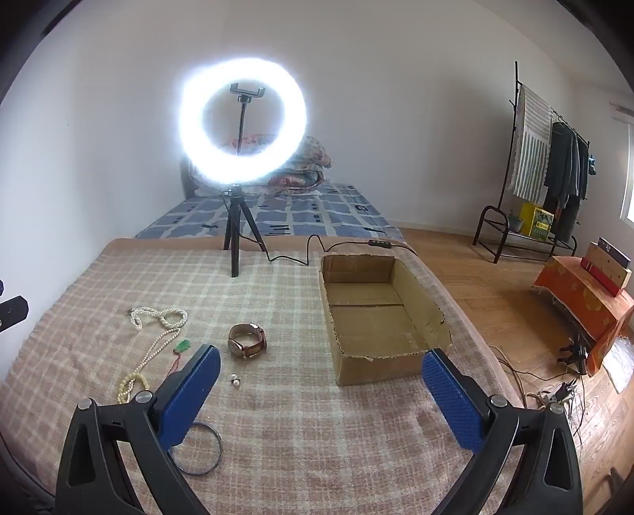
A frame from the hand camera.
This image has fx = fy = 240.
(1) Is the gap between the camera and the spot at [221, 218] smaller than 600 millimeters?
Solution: no
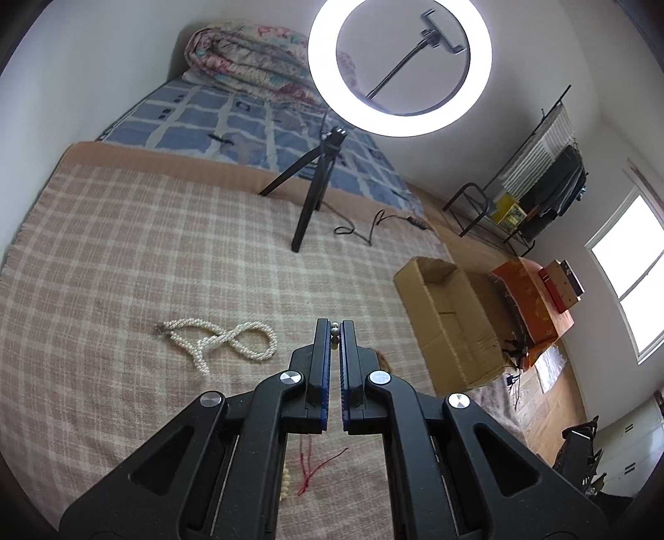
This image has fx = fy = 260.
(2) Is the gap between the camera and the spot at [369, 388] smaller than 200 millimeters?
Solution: yes
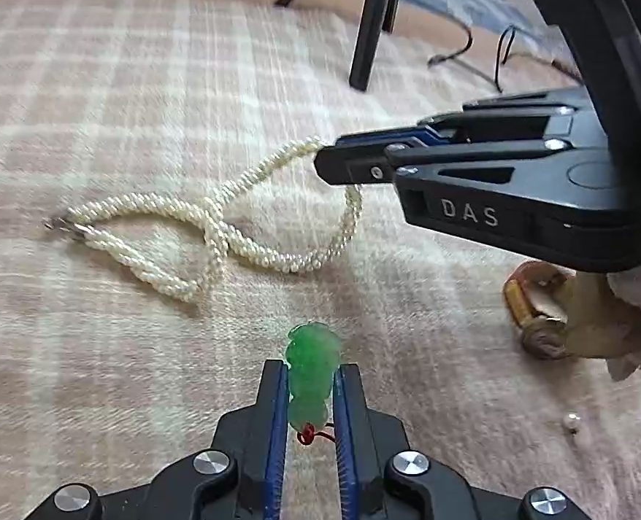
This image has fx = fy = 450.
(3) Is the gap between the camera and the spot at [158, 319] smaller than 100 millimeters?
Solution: no
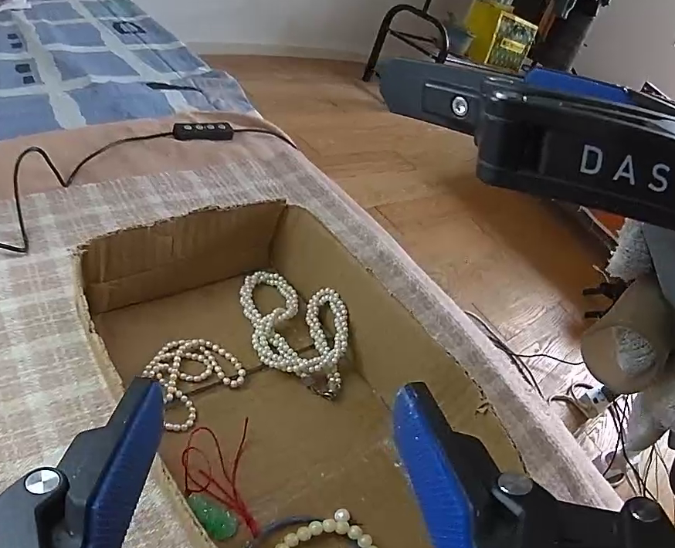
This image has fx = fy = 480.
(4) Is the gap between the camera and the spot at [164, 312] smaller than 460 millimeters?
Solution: yes
